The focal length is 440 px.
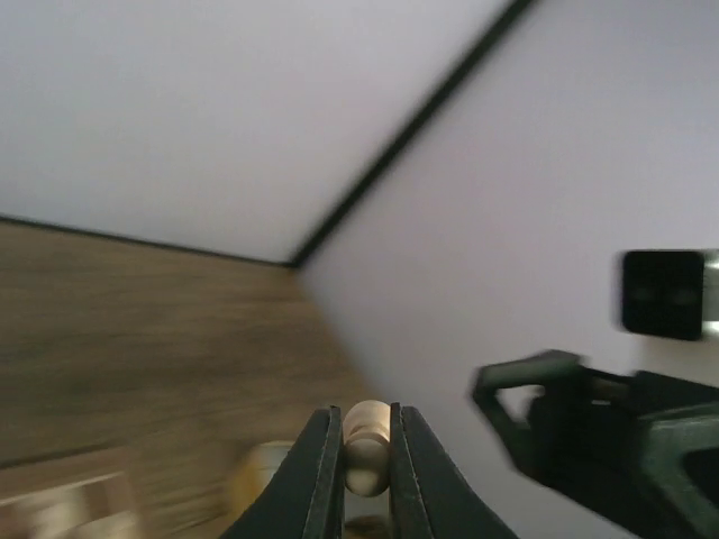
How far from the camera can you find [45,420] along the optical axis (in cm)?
38.4

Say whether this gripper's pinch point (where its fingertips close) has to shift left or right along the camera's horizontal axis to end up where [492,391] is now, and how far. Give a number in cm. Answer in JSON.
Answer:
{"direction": "right", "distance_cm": 5.5}

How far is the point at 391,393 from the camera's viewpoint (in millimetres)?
835

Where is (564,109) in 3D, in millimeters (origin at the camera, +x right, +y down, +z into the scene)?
(333, -272, 725)

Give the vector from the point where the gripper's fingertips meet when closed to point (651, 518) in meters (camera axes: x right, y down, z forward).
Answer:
(0.117, 0.065, 0.083)

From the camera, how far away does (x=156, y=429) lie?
1.479 feet

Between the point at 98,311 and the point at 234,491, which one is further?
the point at 98,311

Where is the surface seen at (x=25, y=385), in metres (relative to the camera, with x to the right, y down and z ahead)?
(-0.307, 0.102, 0.394)

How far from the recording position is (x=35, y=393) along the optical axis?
395mm

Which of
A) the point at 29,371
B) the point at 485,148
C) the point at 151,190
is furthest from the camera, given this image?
the point at 485,148

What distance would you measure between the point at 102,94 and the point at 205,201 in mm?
236

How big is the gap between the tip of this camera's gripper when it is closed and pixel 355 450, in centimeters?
0.6

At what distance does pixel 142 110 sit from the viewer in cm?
55.0

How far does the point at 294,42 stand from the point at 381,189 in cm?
36.0

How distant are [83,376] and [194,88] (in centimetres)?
37.4

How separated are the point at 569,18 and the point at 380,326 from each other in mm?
632

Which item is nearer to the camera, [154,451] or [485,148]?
[154,451]

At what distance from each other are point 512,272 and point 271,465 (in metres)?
0.490

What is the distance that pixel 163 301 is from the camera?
1.954 feet

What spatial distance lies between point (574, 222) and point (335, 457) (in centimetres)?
72.9

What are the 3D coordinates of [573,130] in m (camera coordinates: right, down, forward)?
(0.343, -0.233, 0.715)

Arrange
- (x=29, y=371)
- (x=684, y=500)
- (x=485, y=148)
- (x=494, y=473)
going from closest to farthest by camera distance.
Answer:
1. (x=684, y=500)
2. (x=29, y=371)
3. (x=494, y=473)
4. (x=485, y=148)

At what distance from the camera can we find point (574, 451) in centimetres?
21.8

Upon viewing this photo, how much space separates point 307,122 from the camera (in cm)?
72.1

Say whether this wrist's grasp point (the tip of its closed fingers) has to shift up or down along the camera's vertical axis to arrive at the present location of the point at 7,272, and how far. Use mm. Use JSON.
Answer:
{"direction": "up", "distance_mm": 36}

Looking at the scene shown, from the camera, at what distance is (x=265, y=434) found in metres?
0.548

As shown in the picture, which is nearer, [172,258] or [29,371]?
[29,371]
